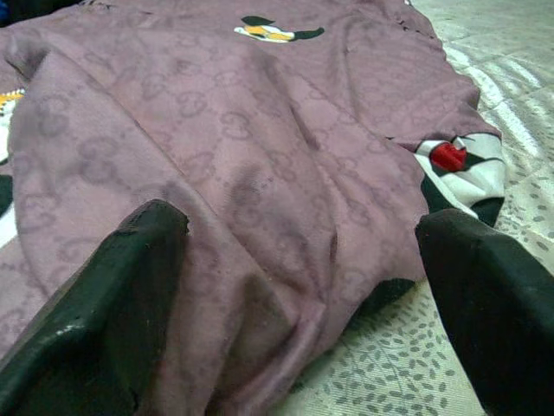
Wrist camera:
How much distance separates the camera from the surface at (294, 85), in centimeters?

21.9 centimeters

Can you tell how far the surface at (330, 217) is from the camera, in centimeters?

15.2 centimeters

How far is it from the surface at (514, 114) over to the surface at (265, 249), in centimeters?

41.5 centimeters

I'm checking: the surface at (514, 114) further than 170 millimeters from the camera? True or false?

True

